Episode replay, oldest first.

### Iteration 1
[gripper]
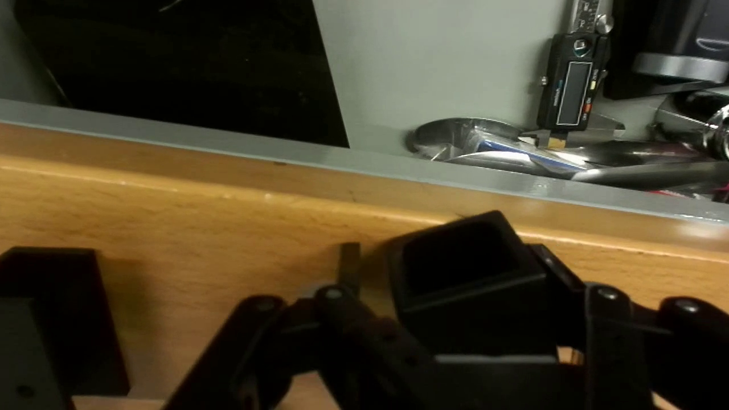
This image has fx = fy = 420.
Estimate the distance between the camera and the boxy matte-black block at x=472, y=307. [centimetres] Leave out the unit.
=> 13.1
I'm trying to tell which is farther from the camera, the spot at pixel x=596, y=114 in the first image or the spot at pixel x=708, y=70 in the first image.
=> spot at pixel x=596, y=114 in the first image
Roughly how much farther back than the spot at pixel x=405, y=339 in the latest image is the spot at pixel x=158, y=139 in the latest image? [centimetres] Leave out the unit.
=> 10.0

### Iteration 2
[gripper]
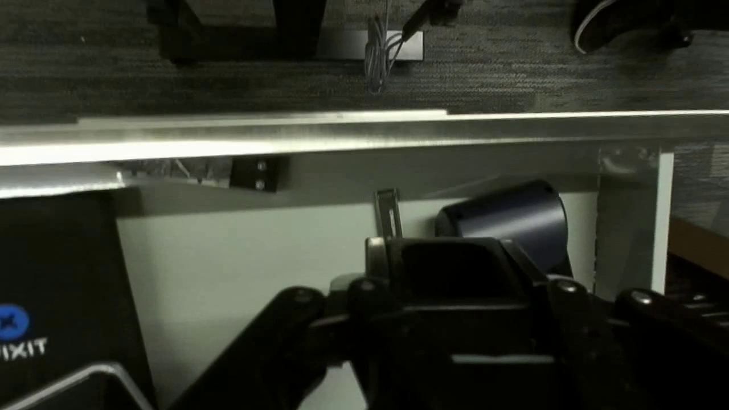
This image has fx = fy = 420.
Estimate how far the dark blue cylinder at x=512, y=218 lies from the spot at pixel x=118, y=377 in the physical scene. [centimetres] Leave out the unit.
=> 26.2
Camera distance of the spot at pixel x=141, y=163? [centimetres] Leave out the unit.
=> 26.3
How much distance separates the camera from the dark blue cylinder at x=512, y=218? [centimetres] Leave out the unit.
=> 26.4
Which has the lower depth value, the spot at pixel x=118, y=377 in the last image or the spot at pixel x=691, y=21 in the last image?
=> spot at pixel x=118, y=377 in the last image
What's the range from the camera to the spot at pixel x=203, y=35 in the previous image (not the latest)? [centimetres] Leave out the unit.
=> 23.1

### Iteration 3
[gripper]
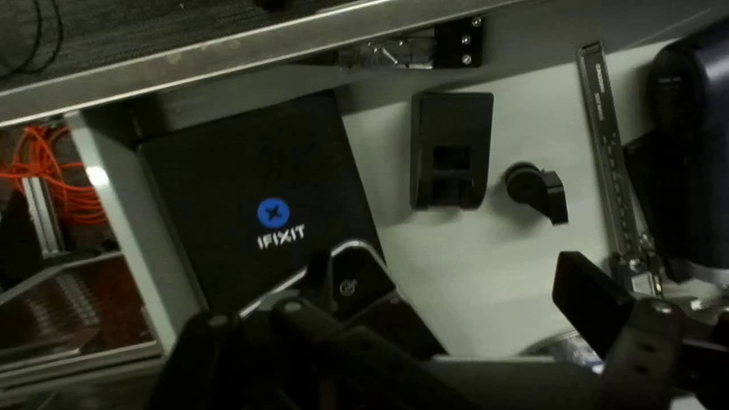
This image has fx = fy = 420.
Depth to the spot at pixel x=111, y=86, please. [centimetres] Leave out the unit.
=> 22.4
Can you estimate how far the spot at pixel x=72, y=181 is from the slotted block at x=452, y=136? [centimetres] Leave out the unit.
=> 120.6
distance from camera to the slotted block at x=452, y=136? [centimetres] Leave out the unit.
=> 25.9

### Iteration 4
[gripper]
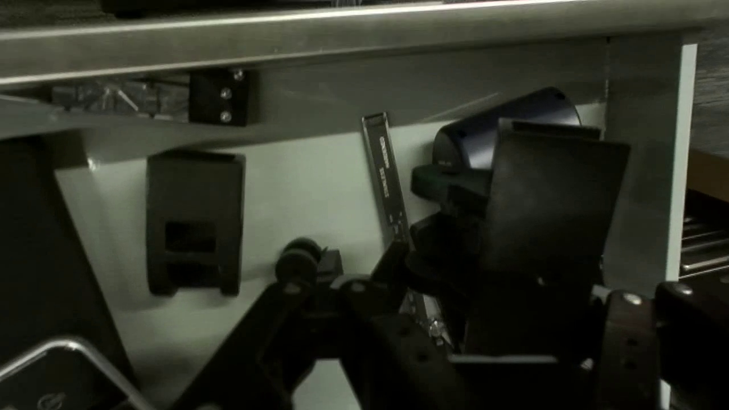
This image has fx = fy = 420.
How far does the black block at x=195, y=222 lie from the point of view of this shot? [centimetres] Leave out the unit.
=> 21.1
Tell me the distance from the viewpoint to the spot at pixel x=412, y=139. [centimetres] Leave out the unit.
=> 27.1

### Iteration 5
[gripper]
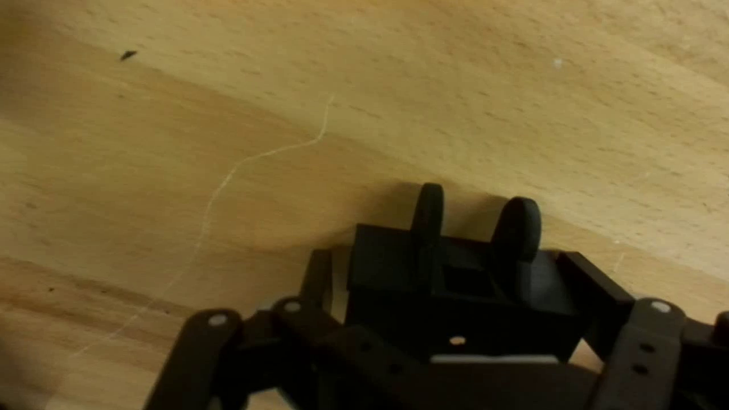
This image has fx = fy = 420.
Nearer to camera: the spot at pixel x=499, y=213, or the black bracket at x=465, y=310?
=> black bracket at x=465, y=310
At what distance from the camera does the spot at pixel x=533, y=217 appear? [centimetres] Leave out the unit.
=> 13.4
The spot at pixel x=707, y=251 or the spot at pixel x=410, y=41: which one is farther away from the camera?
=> spot at pixel x=707, y=251
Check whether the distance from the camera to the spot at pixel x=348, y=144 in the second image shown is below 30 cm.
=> Yes
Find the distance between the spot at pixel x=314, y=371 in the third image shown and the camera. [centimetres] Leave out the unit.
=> 9.8

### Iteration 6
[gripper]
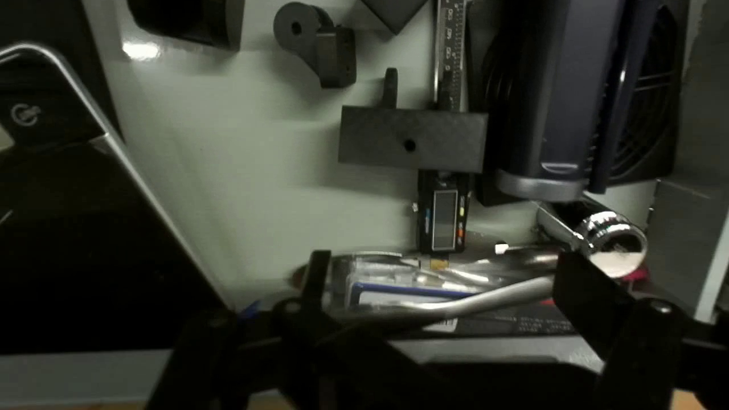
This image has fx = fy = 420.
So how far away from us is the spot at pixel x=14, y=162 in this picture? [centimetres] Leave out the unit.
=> 21.4
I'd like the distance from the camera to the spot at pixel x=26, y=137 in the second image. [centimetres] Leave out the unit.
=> 19.3
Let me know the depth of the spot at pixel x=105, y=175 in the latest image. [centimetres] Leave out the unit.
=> 22.2
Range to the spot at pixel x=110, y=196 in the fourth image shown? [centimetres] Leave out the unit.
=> 23.8
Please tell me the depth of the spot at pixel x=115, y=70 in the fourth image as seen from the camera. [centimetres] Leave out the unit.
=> 16.3
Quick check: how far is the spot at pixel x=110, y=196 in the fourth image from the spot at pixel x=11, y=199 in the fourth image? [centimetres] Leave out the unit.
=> 4.4
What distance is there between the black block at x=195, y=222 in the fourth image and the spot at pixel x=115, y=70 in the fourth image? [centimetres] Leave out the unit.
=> 7.9
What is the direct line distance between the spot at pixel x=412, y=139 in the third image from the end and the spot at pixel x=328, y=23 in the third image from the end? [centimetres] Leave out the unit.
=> 11.0
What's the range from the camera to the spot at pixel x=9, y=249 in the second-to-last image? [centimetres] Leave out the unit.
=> 16.8
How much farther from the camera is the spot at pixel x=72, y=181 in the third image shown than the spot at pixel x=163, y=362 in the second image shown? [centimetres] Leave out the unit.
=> 82.6
